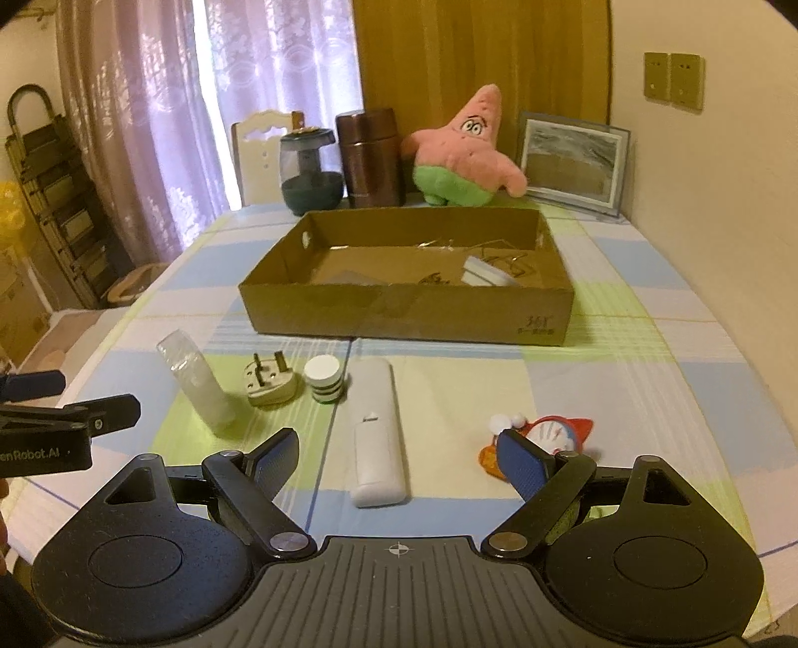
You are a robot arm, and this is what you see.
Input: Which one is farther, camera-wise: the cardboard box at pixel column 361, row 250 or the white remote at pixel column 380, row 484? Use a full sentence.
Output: Comparing the white remote at pixel column 380, row 484 and the cardboard box at pixel column 361, row 250, the more distant object is the cardboard box.
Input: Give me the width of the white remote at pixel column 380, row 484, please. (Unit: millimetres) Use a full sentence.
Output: From the image, the width of the white remote at pixel column 380, row 484 is estimated at 34 mm.
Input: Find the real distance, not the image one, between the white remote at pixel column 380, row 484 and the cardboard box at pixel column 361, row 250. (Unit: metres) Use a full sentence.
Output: The segment joining the white remote at pixel column 380, row 484 and the cardboard box at pixel column 361, row 250 has a length of 0.370 m.
